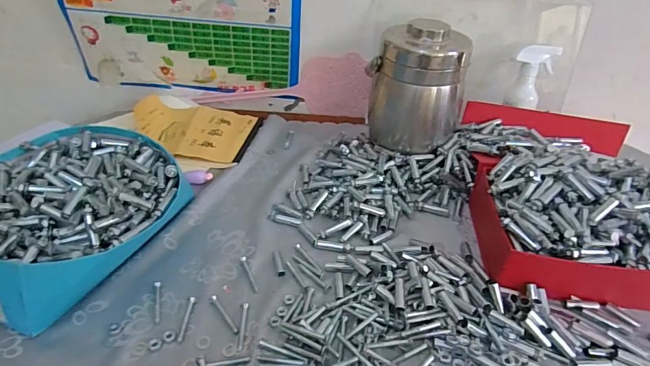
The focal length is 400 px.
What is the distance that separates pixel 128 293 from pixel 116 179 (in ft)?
0.503

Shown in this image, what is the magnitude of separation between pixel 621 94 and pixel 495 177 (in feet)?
1.643

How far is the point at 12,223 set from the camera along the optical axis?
0.477m

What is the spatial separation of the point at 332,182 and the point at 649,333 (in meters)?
0.455

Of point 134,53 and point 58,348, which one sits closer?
point 58,348

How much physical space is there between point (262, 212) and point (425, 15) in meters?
0.497

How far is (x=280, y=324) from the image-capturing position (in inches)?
18.20

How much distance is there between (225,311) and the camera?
47.7 centimetres

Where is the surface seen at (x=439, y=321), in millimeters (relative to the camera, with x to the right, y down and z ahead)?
(131, 159, 461)

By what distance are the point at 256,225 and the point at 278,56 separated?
1.319 feet

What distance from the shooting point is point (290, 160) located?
2.436 ft

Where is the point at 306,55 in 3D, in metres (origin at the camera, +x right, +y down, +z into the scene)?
(-0.039, -0.264, 0.836)

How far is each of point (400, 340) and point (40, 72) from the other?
939 millimetres

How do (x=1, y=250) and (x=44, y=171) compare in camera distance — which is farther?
(x=44, y=171)

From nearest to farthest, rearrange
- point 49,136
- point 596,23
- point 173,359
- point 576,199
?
point 173,359
point 576,199
point 49,136
point 596,23

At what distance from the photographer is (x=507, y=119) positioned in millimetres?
771

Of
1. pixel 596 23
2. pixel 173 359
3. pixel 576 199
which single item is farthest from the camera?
pixel 596 23

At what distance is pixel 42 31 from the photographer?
0.849 meters

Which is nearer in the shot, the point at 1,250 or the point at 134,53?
the point at 1,250

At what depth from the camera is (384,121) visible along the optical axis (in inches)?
27.94

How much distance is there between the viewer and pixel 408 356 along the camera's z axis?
1.441 feet

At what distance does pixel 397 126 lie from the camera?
71.3 centimetres

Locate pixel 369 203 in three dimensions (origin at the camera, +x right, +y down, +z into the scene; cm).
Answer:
(6.7, 3.2, 61.5)
